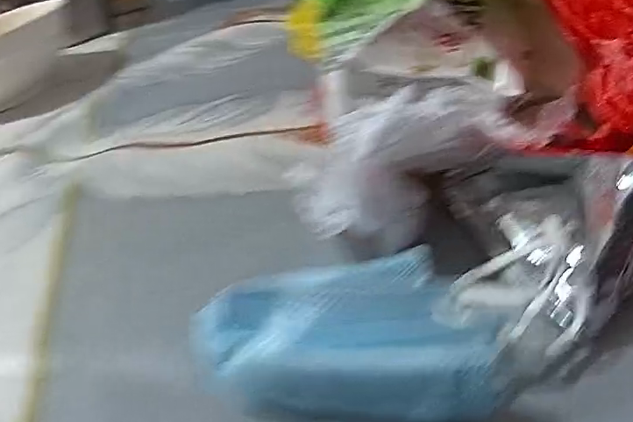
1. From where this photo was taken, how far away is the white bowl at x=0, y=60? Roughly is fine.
about 29cm
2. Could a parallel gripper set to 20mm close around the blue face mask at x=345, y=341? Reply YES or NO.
NO
